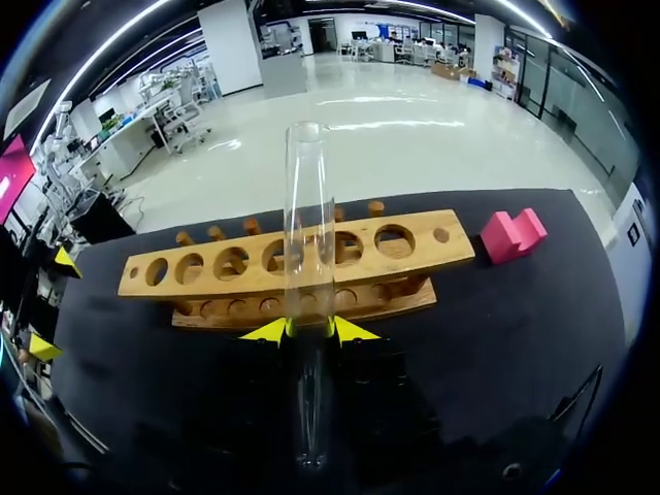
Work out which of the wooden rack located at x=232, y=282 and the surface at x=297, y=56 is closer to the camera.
It's the wooden rack located at x=232, y=282.

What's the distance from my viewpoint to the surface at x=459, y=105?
Approximately 243.4 cm.

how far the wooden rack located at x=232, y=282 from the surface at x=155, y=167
Best guess: 310.2 cm.

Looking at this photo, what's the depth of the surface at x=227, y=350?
It's roughly 7.4 cm from the lens.

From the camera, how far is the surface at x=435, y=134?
Depth: 186.2 cm.

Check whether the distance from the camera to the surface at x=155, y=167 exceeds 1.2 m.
yep

